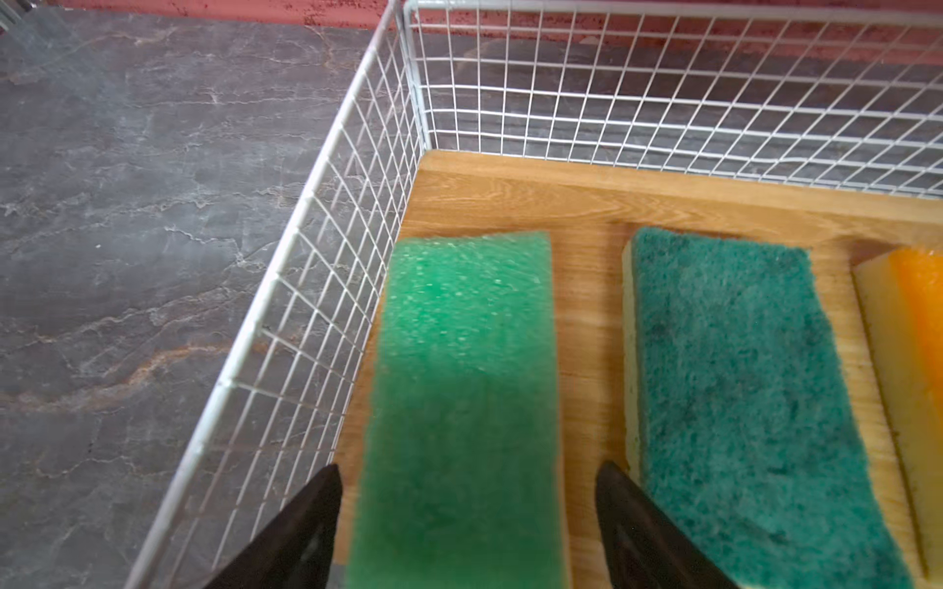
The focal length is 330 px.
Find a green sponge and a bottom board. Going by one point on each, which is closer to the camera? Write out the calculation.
Green sponge: at (457, 522), depth ~ 10.6 cm
Bottom board: at (476, 195), depth ~ 18.1 cm
Compare the depths: 10.6 < 18.1
Answer: green sponge
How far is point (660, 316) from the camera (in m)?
0.13
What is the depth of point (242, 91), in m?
0.25
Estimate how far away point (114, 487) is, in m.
0.14
